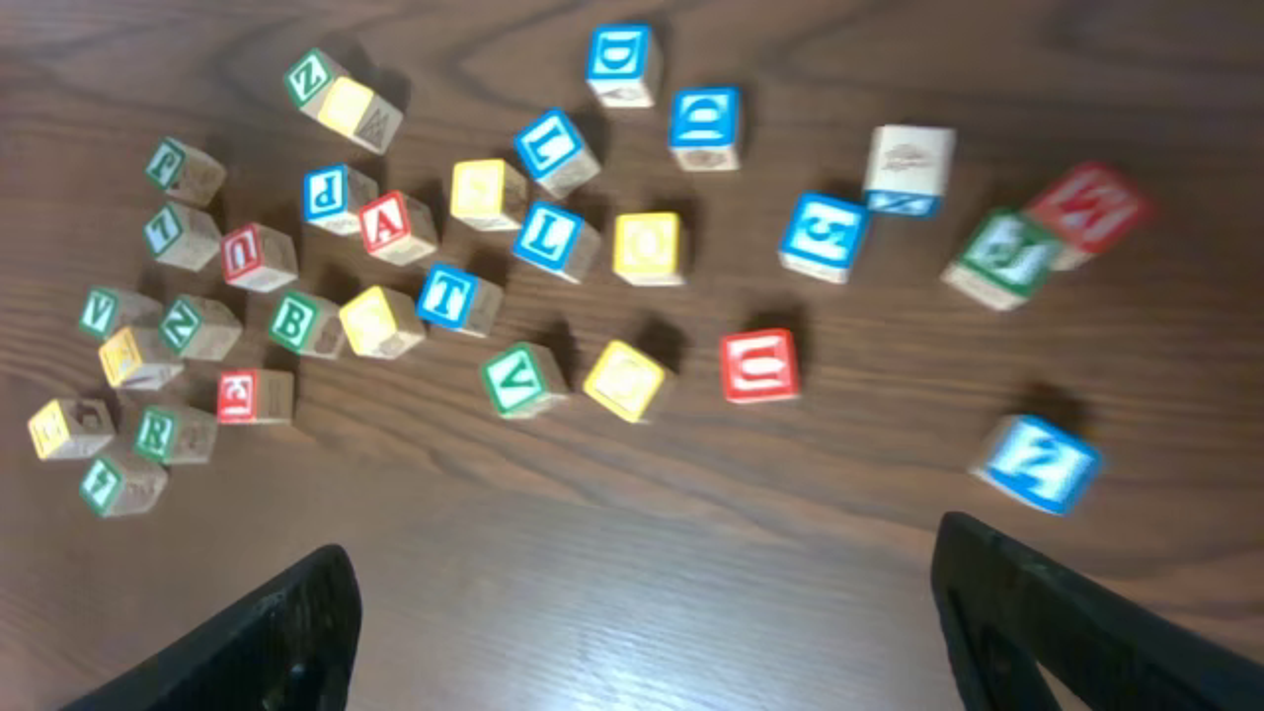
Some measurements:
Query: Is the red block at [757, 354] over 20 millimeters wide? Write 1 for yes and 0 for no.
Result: 1
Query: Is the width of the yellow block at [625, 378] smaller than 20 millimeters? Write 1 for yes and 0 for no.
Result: 0
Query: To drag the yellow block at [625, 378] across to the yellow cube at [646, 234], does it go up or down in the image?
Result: up
